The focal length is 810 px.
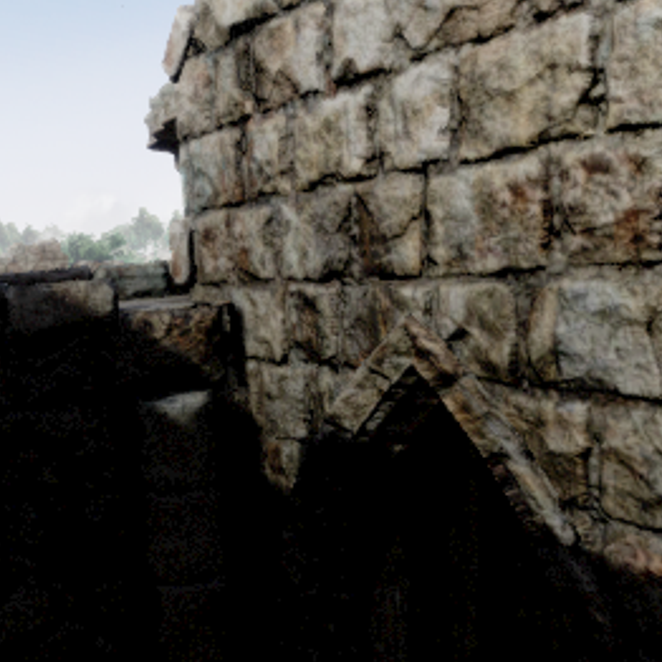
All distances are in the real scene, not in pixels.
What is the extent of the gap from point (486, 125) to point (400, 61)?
0.53 metres

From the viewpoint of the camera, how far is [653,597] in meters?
2.80

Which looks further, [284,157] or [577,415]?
[284,157]

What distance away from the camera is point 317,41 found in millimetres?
3850

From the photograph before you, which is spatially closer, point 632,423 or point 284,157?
point 632,423

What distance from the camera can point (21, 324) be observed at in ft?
13.3

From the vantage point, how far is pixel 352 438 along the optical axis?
12.6ft

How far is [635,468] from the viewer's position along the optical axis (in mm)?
2823

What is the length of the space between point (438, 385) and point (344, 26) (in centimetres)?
159

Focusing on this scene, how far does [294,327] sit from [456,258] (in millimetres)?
1094

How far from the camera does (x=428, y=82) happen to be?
3373 millimetres

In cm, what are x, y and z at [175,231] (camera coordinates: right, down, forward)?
(-95, -59, 486)

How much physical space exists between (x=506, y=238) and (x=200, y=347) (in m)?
1.88

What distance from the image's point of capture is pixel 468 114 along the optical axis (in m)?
3.24

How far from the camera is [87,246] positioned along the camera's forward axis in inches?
2578

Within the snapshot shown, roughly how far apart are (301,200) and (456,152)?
0.95 meters

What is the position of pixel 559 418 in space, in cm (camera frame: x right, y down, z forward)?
(78, 32, 303)

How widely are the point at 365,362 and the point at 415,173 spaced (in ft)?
2.68

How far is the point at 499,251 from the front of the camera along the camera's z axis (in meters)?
3.18

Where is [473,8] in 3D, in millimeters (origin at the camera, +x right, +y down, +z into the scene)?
(473, -1131, 3186)
